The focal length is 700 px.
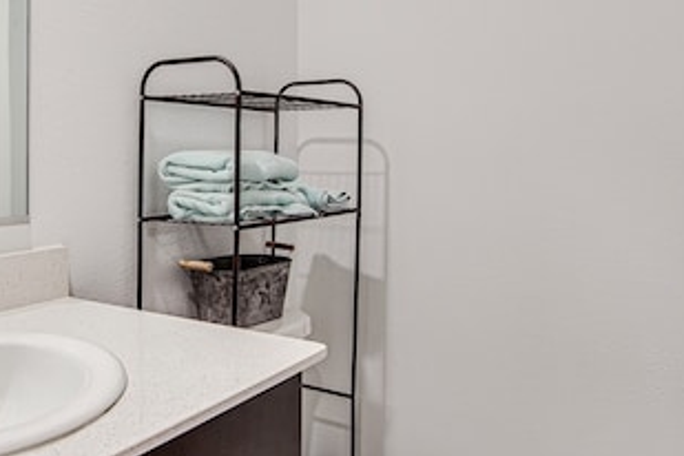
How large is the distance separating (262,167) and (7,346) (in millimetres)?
645

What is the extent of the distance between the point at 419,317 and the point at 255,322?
51cm

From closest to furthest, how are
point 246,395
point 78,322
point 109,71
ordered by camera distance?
point 246,395 → point 78,322 → point 109,71

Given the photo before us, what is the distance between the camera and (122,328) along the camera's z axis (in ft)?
3.51

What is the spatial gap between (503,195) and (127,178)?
2.96 ft

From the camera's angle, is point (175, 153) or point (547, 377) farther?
point (547, 377)

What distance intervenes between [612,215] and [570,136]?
20 cm

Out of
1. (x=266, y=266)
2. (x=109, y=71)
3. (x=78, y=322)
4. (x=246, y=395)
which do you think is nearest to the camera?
(x=246, y=395)

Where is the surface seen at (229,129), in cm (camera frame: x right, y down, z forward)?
(-29, -25, 177)

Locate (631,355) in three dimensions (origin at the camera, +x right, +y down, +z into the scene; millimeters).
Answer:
(603, 263, 1701)

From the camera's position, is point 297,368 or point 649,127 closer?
point 297,368

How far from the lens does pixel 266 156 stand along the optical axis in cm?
147

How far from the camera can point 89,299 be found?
1.33 metres

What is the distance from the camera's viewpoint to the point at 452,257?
6.07ft

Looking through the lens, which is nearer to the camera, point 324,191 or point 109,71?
point 109,71

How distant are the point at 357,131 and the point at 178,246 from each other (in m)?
0.62

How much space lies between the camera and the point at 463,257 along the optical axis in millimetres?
1836

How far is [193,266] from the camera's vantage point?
4.92 feet

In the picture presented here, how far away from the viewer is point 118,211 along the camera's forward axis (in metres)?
1.41

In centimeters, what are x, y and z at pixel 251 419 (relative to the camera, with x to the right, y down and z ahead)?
(-12, 24, 91)

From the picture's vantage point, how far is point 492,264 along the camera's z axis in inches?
71.2

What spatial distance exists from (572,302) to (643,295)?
0.46ft

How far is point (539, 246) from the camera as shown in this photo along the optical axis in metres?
1.76
